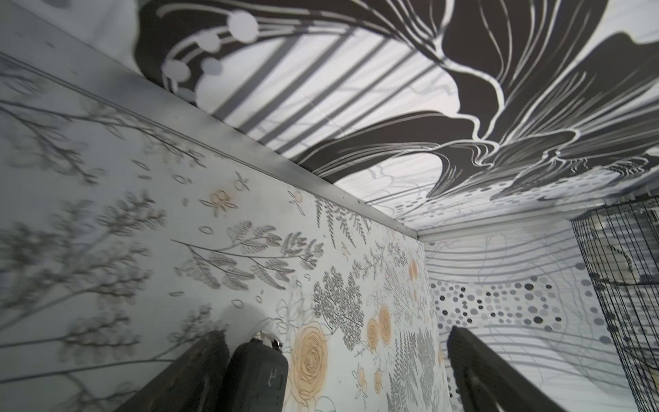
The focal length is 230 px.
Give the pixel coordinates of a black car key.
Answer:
(256, 371)

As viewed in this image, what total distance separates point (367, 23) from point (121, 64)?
4.70 inches

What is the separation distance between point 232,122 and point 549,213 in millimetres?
712

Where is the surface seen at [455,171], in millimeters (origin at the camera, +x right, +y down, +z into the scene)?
(159, -44, 302)

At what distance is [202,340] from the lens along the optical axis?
0.093 metres

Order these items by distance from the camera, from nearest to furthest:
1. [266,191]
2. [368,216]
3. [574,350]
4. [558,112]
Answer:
[266,191]
[558,112]
[368,216]
[574,350]

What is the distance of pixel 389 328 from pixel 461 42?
29.6 cm

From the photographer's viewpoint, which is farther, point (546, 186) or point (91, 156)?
point (546, 186)

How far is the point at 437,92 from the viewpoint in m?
0.168

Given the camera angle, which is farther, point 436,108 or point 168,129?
point 436,108

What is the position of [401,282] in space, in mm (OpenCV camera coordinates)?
(115, 118, 390)

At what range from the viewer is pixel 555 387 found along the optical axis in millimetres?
502

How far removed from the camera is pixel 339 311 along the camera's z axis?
208 millimetres

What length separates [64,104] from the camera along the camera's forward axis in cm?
8.0

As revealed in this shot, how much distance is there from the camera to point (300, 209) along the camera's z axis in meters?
0.188

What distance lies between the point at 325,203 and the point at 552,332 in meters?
0.646

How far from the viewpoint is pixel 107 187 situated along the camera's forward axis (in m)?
0.084

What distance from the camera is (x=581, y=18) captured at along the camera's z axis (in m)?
0.128
